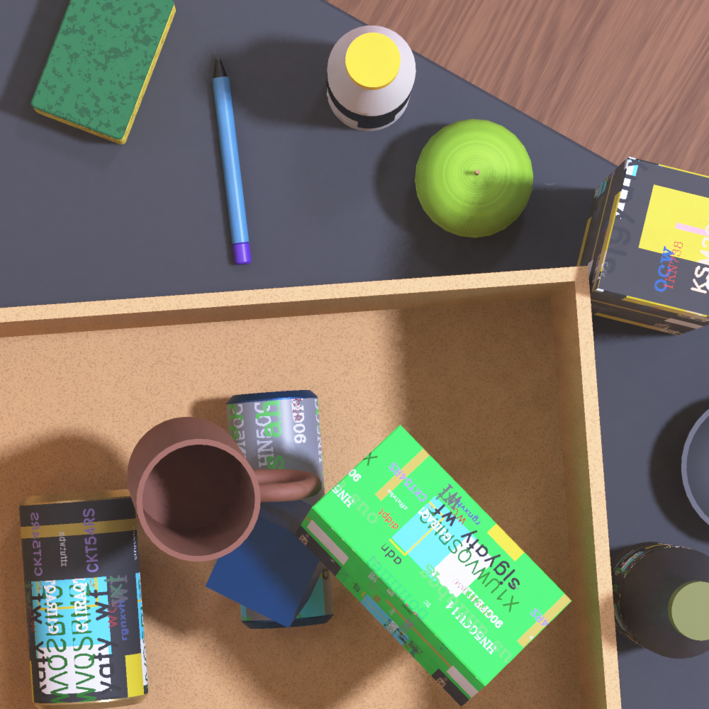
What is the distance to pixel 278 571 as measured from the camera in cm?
171.8

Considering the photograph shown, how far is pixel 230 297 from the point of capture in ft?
5.452

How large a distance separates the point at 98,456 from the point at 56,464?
0.081ft

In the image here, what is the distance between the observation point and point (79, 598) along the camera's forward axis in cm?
175.5

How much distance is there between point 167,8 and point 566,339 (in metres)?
0.303

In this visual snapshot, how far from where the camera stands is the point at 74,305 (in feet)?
5.448

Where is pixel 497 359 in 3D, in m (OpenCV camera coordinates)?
(0.084, 0.003, 1.830)

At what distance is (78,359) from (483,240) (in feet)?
0.811

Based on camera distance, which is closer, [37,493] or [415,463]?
[415,463]

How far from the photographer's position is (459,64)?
2442 millimetres

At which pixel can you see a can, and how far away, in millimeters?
[84, 600], 1756 millimeters

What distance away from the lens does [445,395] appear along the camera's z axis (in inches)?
72.00

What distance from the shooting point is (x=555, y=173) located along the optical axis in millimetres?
1837

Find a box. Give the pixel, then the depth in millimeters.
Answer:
[431, 566], 1645 millimeters

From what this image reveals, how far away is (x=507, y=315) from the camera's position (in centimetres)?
183.1

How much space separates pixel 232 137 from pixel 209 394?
0.151 metres

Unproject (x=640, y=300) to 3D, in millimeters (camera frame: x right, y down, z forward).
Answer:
(150, -29, 1644)

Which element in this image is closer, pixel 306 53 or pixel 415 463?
pixel 415 463
